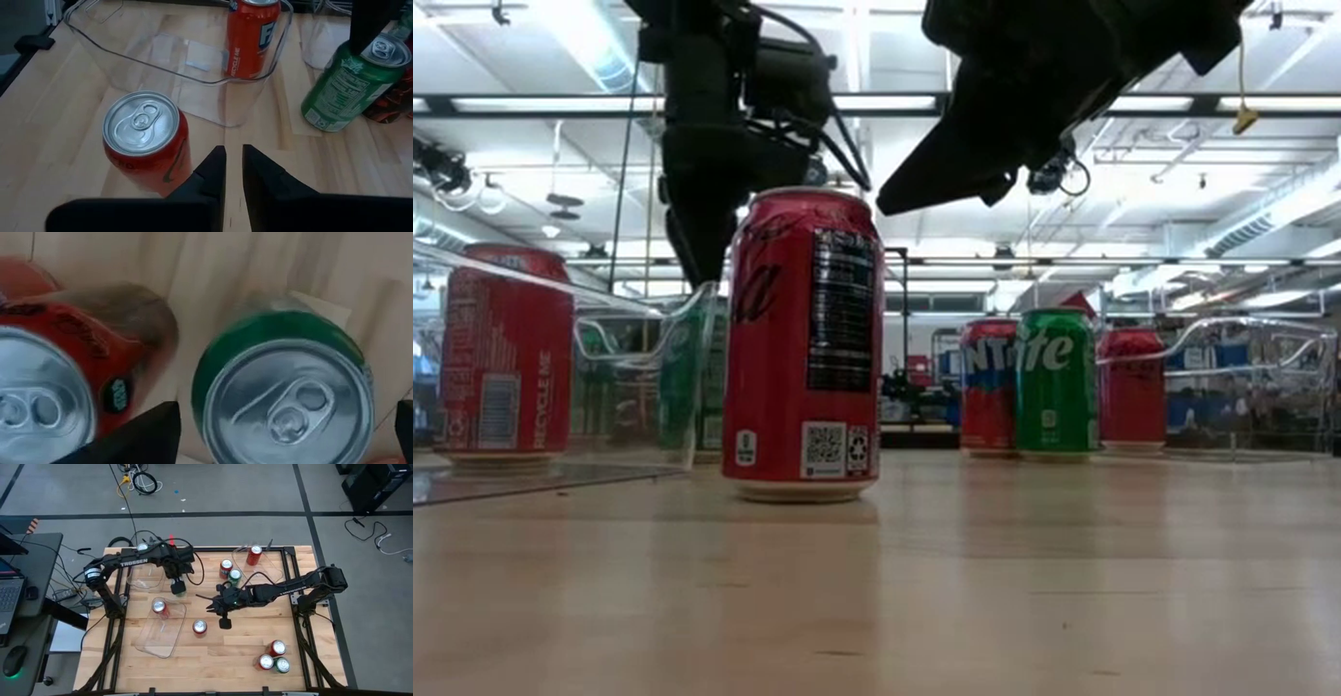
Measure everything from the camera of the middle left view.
Seen from the gripper's frame, the fingertips reach the red can at [22, 397] by moving 8.1cm to the left, 0.7cm up and 0.0cm forward.
The green can at [282, 406] is located 0.3cm from the end effector's fingertips.
